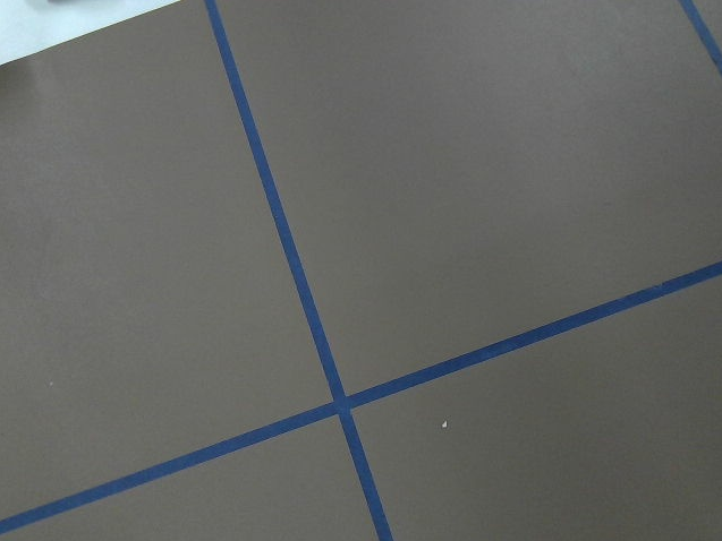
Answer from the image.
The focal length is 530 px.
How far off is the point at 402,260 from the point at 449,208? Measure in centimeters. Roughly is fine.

6 cm

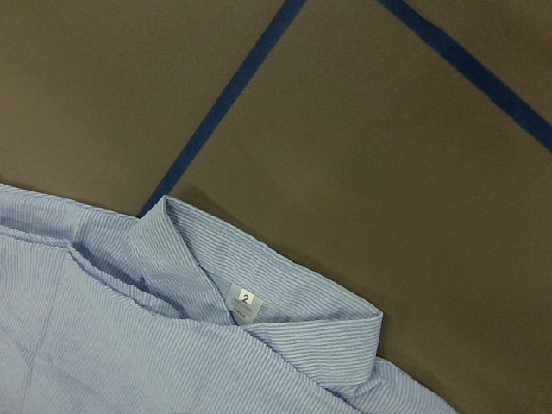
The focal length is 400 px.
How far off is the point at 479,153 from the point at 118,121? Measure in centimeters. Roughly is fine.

23 cm

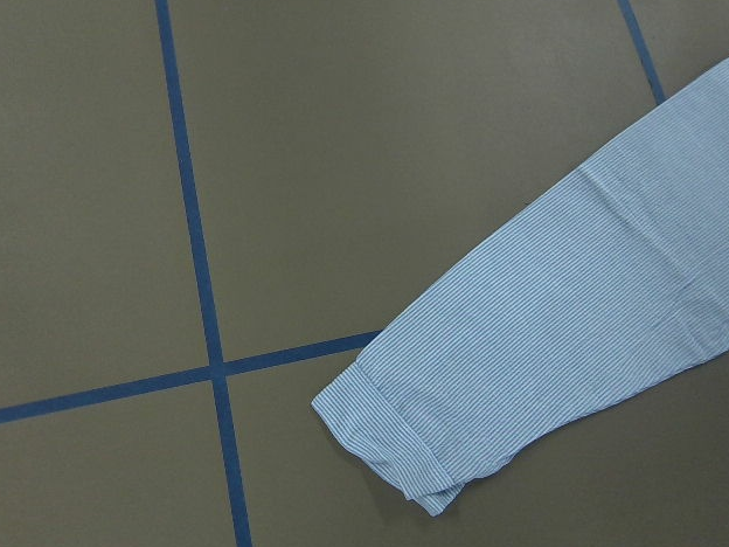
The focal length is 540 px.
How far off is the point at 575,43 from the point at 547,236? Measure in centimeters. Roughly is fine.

18 cm

